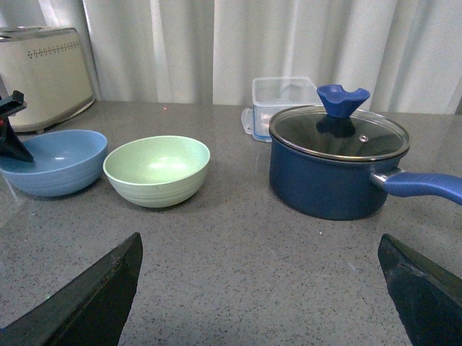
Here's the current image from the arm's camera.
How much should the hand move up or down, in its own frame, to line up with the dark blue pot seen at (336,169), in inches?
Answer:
2.9 inches down
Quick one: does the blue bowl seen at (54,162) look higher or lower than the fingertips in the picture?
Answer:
higher
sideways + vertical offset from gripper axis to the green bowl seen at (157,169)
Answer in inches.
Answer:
4.6 inches left; 5.1 inches down
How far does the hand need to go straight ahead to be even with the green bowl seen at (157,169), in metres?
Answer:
~0.290 metres
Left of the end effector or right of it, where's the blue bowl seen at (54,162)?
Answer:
left
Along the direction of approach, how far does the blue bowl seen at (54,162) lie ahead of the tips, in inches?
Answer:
~12.0 inches
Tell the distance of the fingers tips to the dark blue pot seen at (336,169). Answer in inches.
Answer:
~8.8 inches
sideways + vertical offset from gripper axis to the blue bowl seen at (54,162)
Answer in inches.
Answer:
10.8 inches left; 5.0 inches down
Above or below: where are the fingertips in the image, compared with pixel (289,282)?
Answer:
above
